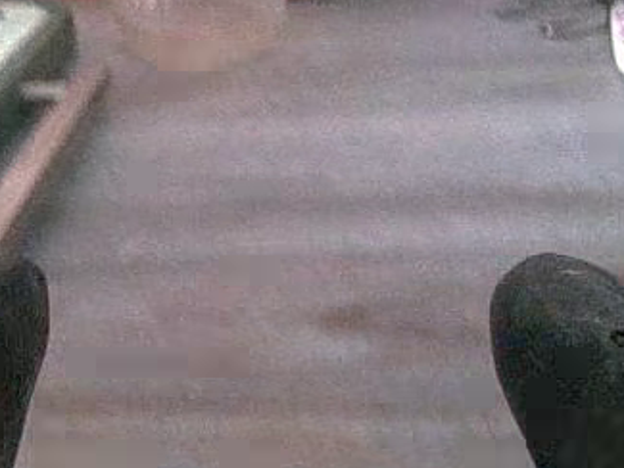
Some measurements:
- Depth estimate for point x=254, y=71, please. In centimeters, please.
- Maybe 35.6cm.
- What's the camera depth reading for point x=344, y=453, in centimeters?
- The camera is 17.8cm from point x=344, y=453.
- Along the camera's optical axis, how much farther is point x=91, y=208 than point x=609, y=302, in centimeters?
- Approximately 17.0cm.
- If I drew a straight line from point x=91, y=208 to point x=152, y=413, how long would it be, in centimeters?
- Straight line: 9.7cm.
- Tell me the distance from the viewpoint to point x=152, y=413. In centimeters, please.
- I'd estimate 18.4cm.
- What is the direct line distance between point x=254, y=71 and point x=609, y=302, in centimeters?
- 28.7cm
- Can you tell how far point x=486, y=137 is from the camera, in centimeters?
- Its depth is about 31.1cm.
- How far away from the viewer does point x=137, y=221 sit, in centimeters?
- Estimated at 25.2cm.
